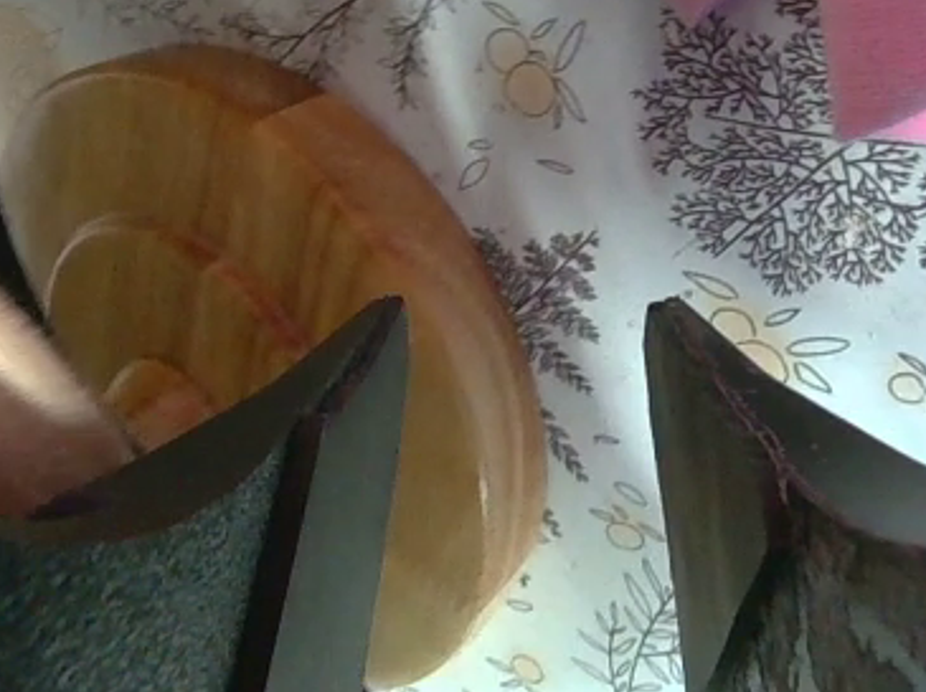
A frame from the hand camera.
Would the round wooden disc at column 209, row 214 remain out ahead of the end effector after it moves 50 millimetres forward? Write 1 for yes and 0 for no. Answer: 0
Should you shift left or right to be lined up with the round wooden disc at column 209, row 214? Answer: I'd say left.
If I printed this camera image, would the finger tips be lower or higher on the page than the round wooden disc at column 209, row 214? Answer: The finger tips are lower in the camera image.
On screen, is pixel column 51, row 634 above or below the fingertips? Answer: In the frame, pixel column 51, row 634 is below the fingertips.
